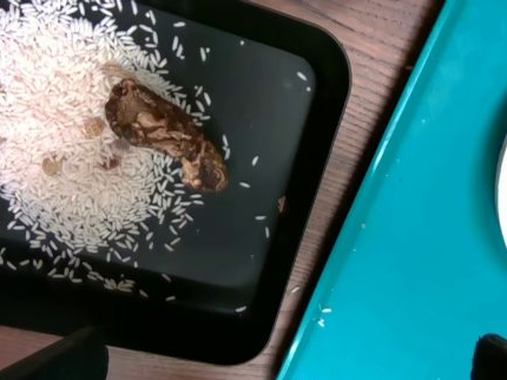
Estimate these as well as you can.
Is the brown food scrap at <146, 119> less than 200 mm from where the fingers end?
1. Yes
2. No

1

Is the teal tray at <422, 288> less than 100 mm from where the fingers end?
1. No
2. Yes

1

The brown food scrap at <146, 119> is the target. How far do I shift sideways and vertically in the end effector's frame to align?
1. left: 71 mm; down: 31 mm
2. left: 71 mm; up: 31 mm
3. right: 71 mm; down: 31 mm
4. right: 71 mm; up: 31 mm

2

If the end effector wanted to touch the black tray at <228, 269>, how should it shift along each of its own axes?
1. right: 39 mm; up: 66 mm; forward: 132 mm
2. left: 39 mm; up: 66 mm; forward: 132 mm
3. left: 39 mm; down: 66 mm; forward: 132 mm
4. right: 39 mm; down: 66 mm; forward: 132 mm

3

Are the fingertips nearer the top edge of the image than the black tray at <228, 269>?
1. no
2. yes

1

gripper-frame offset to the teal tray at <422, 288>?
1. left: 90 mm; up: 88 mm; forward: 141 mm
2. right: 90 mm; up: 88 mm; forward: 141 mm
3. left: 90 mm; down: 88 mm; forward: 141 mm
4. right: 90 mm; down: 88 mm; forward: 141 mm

4

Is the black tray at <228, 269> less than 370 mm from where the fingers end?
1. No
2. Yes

2

